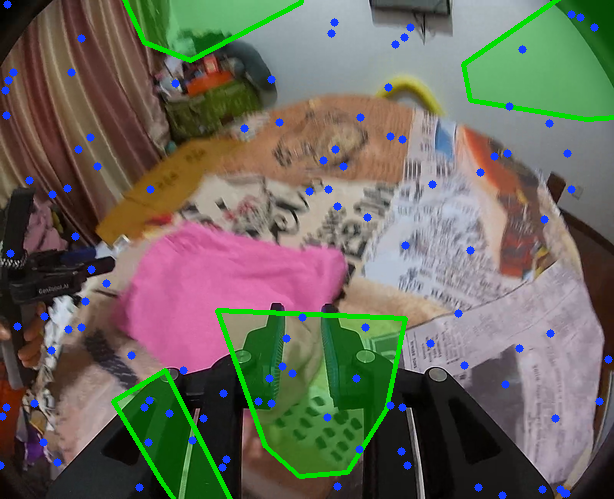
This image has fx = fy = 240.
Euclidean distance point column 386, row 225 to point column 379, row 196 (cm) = 7.1
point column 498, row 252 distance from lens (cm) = 20.0
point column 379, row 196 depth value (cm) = 30.4
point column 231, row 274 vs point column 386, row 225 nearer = point column 231, row 274
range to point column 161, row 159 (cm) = 136.7
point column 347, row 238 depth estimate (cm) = 24.9
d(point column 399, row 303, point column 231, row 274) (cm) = 15.3
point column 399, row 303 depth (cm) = 18.4
